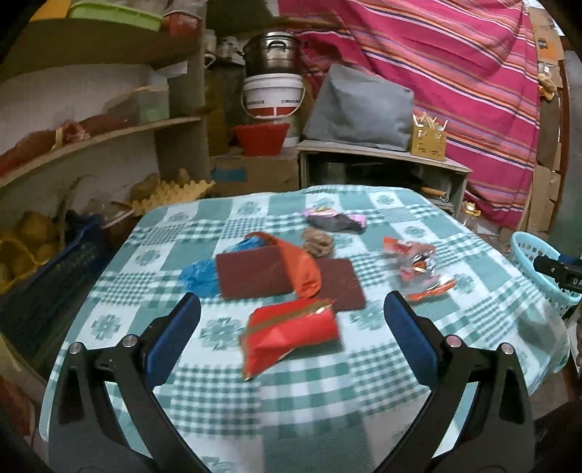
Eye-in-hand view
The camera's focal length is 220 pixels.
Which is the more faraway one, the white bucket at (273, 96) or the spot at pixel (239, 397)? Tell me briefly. The white bucket at (273, 96), I'd say.
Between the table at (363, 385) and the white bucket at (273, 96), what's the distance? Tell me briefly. They're about 42.2 inches apart.
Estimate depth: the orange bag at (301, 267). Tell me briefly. That's 10.0 inches.
